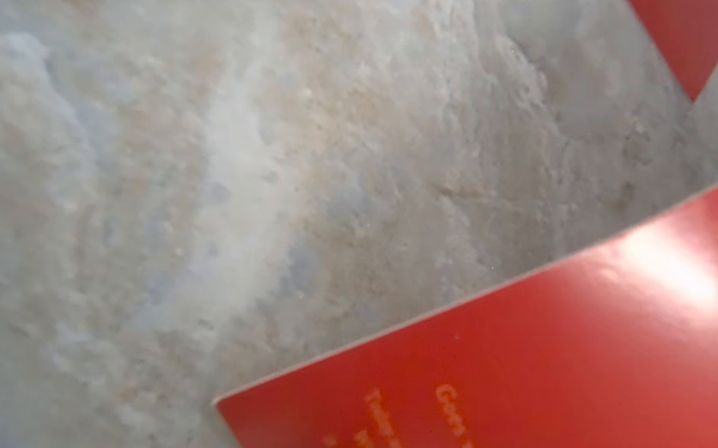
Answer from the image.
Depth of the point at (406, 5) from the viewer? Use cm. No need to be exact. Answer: 10
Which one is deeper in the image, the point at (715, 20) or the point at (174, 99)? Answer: point at (715, 20)
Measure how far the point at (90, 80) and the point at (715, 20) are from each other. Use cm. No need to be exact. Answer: 13
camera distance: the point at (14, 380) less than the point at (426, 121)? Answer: yes
